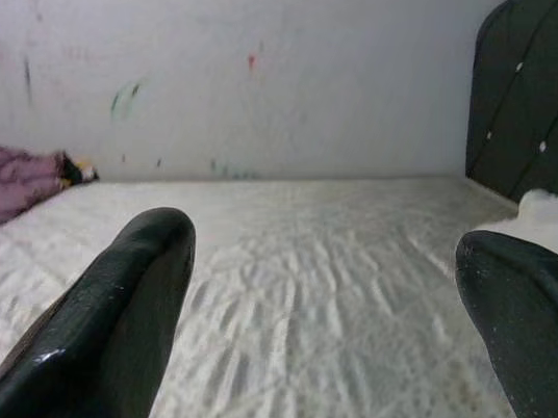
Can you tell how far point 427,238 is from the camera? about 856mm
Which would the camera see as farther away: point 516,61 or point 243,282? point 516,61
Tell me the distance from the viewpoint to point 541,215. about 550mm
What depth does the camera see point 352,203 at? about 1119mm
